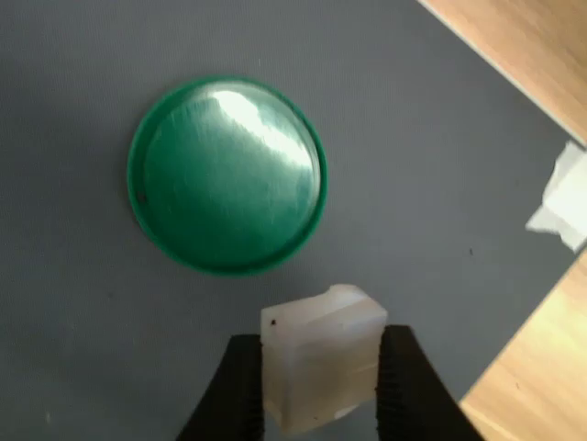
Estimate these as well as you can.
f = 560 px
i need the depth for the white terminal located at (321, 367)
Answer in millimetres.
Looks like 120mm.
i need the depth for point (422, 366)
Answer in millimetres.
Looks like 104mm.
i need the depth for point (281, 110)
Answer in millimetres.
Looks like 245mm.
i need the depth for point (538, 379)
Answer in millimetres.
Looks like 292mm.
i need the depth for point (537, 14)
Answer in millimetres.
Looks like 250mm.
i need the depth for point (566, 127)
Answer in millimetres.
Looks like 263mm.
